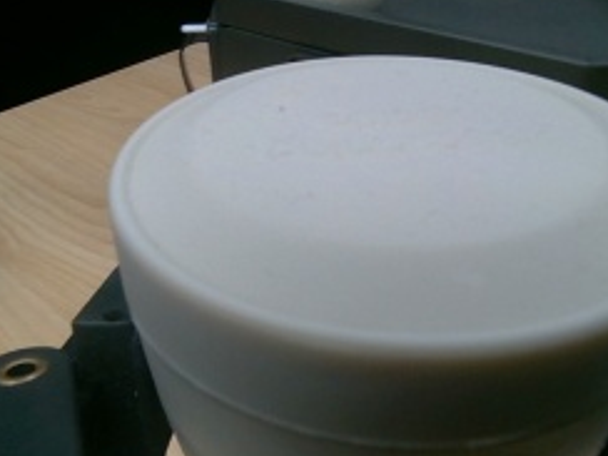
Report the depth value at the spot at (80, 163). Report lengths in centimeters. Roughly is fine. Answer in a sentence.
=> The spot at (80, 163) has a depth from the camera of 40 cm.
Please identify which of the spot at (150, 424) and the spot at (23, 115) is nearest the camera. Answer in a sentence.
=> In this photo, of the spot at (150, 424) and the spot at (23, 115), the one closer to the camera is the spot at (150, 424).
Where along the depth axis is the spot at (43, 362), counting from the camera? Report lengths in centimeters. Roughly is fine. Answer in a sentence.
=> Looking through the camera, the spot at (43, 362) is about 7 cm away.
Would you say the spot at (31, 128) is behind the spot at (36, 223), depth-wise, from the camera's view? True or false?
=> True
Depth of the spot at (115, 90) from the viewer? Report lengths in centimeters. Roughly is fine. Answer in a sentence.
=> Seen from the camera, the spot at (115, 90) lies at a depth of 50 cm.
